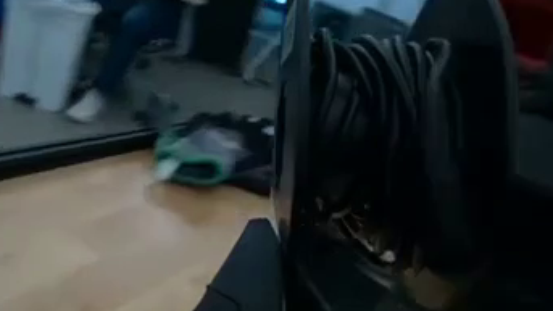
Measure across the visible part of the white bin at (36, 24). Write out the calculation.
True size ≈ 41.4 cm
Edge pixels: (4, 21), (88, 29)
Size in pixels = √((88 − 4)² + (29 − 21)²) = 84 px
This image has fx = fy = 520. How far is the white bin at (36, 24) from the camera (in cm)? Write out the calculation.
Distance = focal length × true size / size in pixels = 520 × 41.4 / 84 = 256.3 cm
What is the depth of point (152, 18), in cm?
292.4
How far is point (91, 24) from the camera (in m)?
2.74
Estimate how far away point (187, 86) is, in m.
3.86
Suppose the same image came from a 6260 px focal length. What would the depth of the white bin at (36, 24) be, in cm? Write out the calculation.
Distance = focal length × true size / size in pixels = 6260 × 41.4 / 84 = 3085.3 cm
